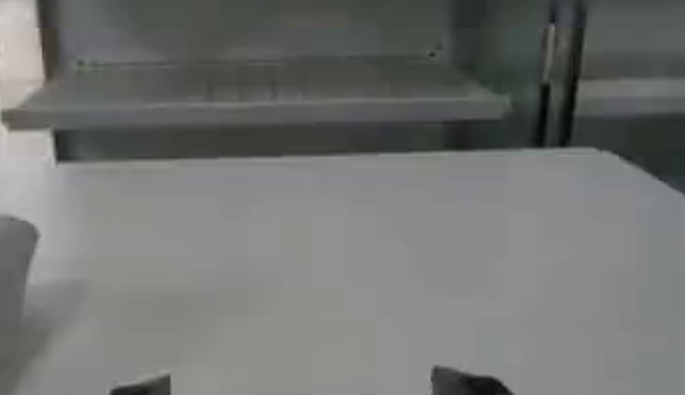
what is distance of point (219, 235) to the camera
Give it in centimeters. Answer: 47.7 cm
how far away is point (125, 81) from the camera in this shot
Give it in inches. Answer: 52.6 in
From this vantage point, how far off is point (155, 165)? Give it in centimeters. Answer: 63.5 cm
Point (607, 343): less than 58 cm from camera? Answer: yep
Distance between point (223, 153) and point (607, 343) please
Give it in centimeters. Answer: 125.5 cm
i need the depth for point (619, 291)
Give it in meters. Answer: 0.408 m
